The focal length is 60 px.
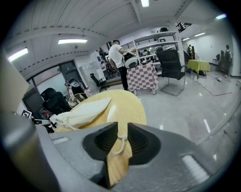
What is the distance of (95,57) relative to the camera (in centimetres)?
419.2

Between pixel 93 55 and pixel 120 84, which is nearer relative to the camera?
pixel 120 84

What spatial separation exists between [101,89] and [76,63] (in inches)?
95.87

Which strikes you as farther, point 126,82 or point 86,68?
point 86,68

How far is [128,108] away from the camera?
0.237 meters

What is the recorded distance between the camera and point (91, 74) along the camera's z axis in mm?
2909

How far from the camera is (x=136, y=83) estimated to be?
143.9 cm

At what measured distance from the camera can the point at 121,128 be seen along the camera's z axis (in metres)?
0.170

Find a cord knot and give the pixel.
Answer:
[121,136]

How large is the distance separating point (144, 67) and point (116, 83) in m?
2.300

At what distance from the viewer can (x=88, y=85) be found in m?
3.418

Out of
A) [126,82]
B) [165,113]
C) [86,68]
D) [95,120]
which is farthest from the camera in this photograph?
[86,68]

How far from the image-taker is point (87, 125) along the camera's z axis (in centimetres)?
21.7

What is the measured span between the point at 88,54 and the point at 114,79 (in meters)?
2.881

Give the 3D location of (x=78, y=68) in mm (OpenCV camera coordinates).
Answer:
(-2833, -1725, 2970)

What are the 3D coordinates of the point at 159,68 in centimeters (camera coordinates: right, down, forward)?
(222.5, -152.1, 283.1)

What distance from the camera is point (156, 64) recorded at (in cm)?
216.3

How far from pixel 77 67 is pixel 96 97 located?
13.372 feet
